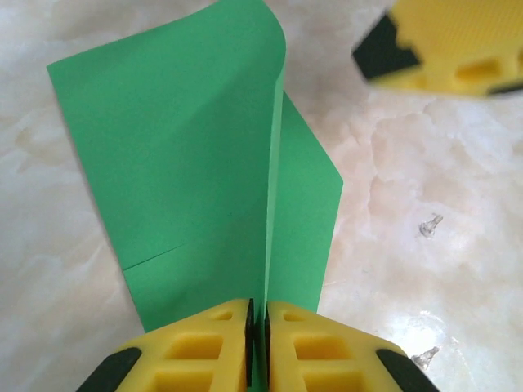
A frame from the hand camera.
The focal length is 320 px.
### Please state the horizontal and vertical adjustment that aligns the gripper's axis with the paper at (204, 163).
22 mm left, 28 mm up.

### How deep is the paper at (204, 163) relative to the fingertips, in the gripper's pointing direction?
Around 54 mm.

